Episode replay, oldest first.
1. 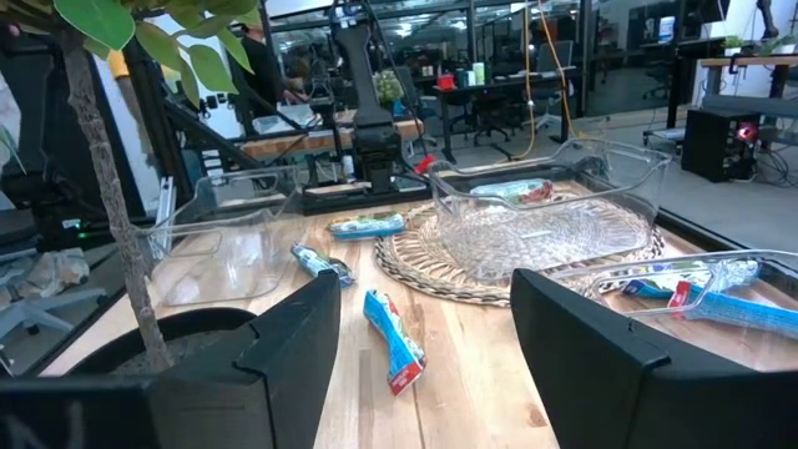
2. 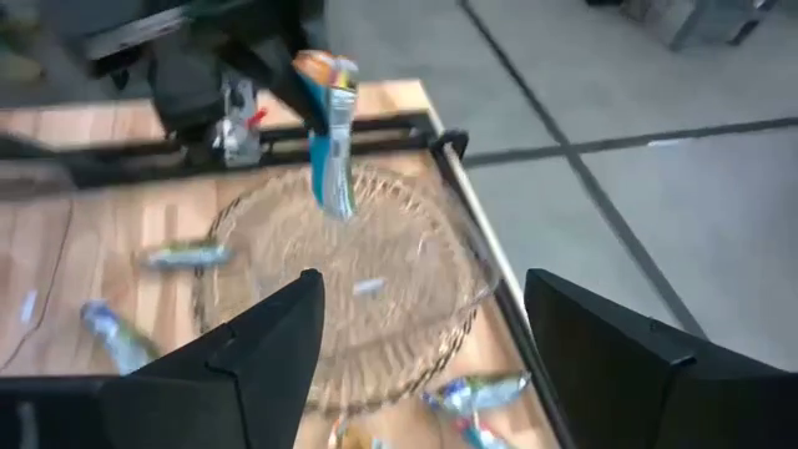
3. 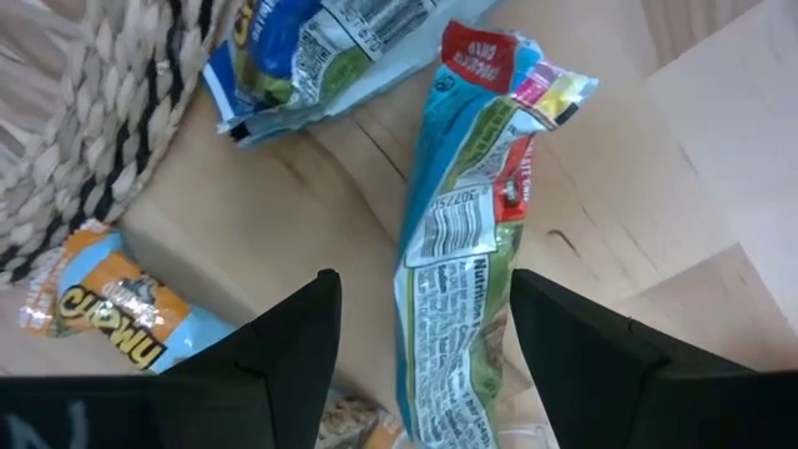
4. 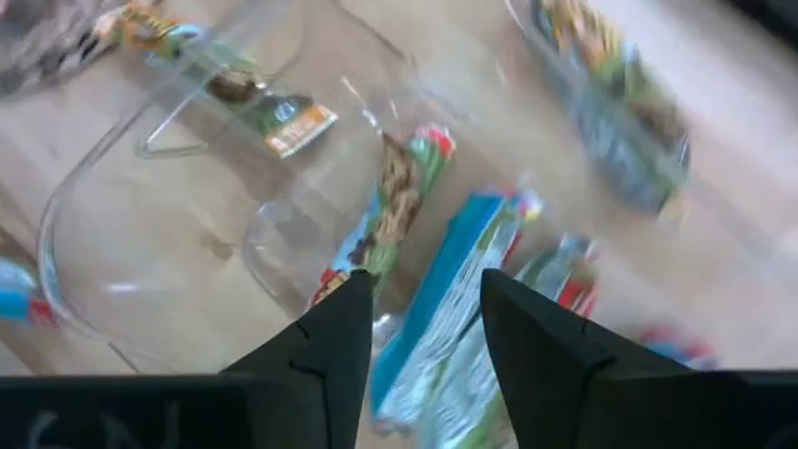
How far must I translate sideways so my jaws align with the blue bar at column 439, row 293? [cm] 1 cm right
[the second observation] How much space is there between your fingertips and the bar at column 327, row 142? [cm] approximately 15 cm
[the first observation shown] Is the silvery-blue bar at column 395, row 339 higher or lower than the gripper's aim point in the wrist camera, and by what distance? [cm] 16 cm down
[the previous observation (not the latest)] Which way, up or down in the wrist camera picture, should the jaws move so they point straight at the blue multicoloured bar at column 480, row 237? up
